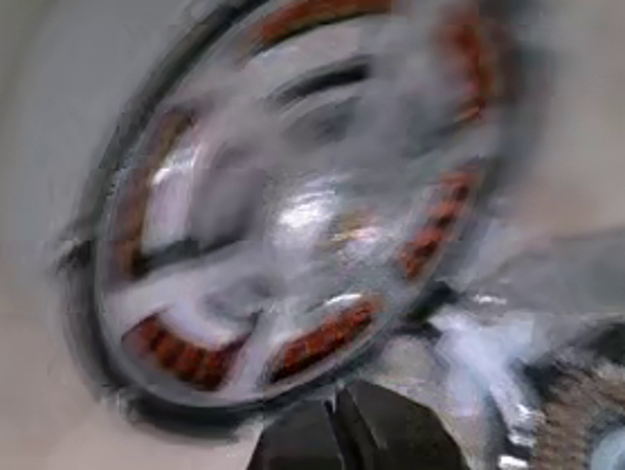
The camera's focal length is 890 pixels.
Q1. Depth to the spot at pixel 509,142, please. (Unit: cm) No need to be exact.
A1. 17 cm

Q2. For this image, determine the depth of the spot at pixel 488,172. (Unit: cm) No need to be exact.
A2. 17 cm

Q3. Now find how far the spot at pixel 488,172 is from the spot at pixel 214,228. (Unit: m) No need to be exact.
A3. 0.06 m

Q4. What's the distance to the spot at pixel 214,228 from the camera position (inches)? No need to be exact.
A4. 5 in

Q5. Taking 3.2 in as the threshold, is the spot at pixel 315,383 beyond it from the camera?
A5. yes

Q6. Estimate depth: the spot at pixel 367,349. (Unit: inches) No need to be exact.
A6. 6 in

